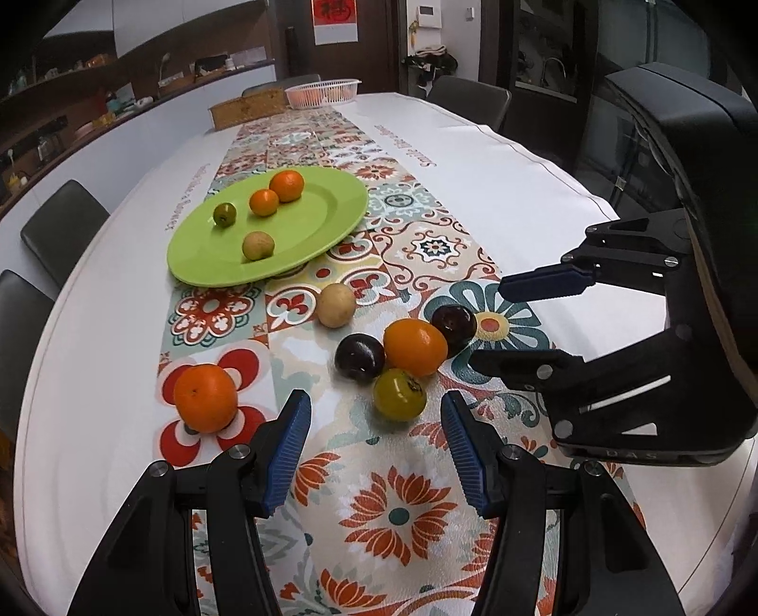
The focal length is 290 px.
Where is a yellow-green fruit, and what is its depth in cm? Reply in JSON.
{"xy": [399, 394], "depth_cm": 14.1}
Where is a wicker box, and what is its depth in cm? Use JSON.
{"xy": [247, 110], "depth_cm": 70.9}
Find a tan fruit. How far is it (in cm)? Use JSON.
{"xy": [335, 306], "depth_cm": 18.2}
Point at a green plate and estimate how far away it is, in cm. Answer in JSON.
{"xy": [327, 213], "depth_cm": 27.9}
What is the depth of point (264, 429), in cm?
9.2
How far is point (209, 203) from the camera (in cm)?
30.0
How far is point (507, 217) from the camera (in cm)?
28.3
